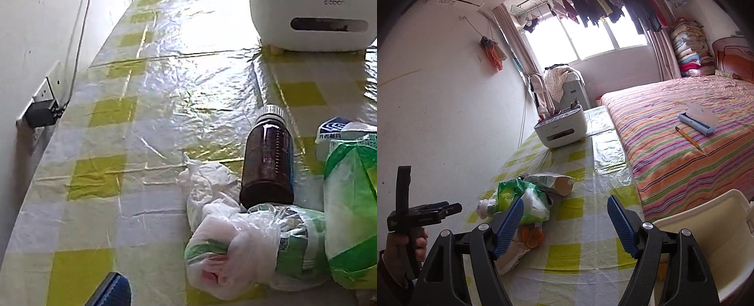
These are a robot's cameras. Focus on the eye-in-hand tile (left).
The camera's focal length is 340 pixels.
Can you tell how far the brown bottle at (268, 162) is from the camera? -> ~26.4 cm
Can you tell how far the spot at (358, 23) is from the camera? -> ~42.2 cm
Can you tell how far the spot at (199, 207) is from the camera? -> ~24.2 cm
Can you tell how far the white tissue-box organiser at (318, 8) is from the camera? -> ~40.9 cm
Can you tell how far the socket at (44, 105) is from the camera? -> ~68.1 cm
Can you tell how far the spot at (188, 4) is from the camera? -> ~70.6 cm
